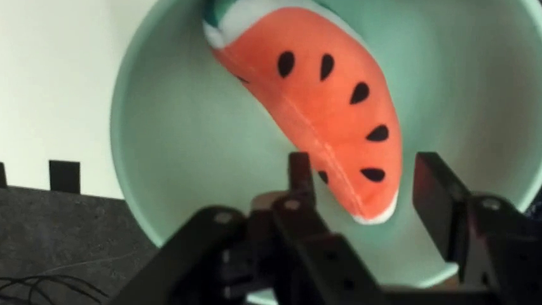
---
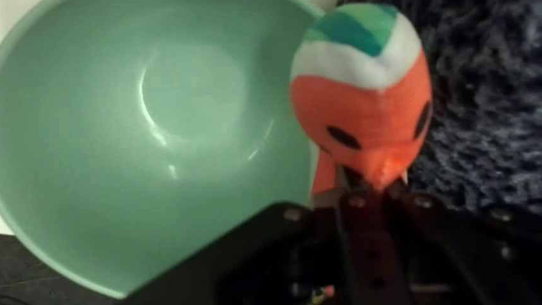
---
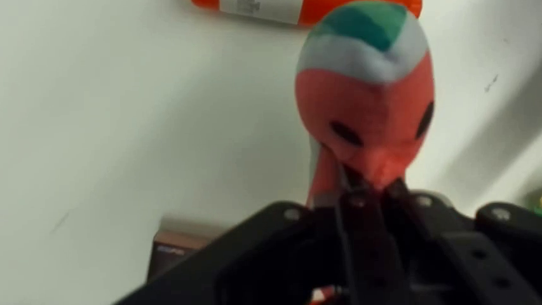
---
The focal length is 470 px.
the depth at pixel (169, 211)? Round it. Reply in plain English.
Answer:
Pixel (169, 211) lies at roughly 0.25 m from the camera.
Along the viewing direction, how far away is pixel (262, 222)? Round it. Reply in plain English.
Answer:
The z-distance from the camera to pixel (262, 222) is 0.12 m.
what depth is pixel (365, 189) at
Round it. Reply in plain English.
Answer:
The camera depth at pixel (365, 189) is 0.14 m.
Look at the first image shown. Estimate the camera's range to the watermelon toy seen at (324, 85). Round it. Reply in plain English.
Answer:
The camera depth at the watermelon toy seen at (324, 85) is 0.19 m.
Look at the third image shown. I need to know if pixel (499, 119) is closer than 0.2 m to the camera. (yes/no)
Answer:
no
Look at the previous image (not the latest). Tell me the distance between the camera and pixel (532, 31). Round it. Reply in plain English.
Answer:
The z-distance from the camera to pixel (532, 31) is 0.12 m.
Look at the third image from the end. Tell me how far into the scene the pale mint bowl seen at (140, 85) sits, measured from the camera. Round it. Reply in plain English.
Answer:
The distance from the camera to the pale mint bowl seen at (140, 85) is 0.17 m.
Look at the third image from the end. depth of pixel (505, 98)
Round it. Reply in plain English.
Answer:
The distance from the camera to pixel (505, 98) is 0.19 m.
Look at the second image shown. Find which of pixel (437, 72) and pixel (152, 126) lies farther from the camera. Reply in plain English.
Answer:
Of the two, pixel (437, 72) and pixel (152, 126), the farther is pixel (152, 126).
